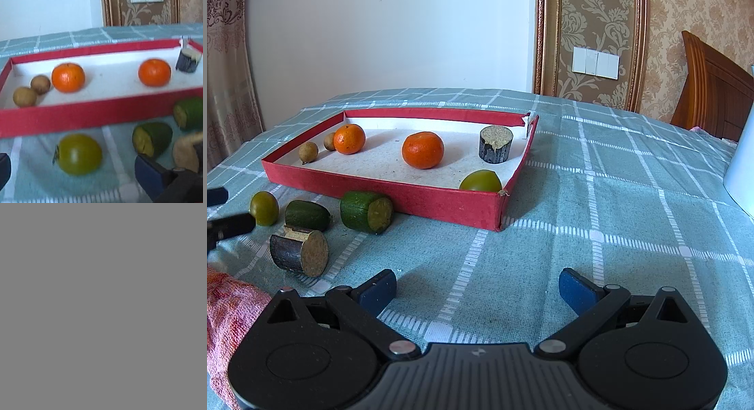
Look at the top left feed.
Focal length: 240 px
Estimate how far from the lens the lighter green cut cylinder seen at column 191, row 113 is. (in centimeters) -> Maybe 22.6 cm.
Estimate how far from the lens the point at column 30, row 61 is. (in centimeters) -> Maybe 38.8 cm.
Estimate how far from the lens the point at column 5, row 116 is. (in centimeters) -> Maybe 22.4 cm.
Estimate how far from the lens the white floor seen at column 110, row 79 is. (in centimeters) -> Maybe 35.8 cm.
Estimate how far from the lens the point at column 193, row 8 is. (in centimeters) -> Maybe 116.9 cm.
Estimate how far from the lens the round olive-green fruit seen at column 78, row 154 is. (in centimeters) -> Maybe 17.9 cm.
